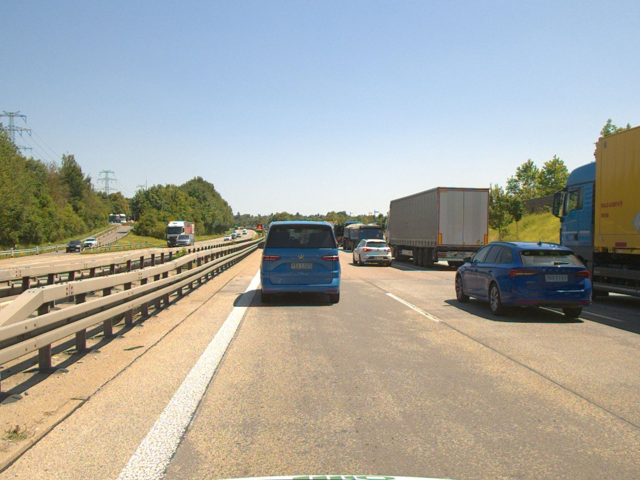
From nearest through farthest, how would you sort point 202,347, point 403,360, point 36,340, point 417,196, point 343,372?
point 36,340, point 343,372, point 403,360, point 202,347, point 417,196

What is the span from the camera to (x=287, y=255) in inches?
565

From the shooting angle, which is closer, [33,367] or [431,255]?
[33,367]

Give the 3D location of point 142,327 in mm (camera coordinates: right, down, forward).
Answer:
(-3095, 1453, 11237)

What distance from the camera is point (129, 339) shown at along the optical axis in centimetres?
994

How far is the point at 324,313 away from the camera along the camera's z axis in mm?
13113

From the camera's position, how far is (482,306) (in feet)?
48.0

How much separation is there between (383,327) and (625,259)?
8873mm

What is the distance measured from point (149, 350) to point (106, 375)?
5.46ft

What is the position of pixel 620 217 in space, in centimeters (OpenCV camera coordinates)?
(704, -50, 1526)

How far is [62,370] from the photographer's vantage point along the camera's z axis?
7.40 m

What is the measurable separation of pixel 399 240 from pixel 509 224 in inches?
1140

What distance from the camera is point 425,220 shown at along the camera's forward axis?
34.6 meters

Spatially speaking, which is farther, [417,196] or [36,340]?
[417,196]

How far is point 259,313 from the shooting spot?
13.2 metres

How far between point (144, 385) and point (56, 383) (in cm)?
92

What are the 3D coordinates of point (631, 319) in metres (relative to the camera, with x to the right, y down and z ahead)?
(6.02, 1.46, 12.61)

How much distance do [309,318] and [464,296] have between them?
5089 millimetres

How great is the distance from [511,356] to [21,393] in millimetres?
5882

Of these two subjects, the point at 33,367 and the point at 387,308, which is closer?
the point at 33,367

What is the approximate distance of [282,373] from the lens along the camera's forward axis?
7.29 m

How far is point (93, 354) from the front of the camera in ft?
27.8

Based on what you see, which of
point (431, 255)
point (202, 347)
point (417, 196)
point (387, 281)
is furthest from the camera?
point (417, 196)
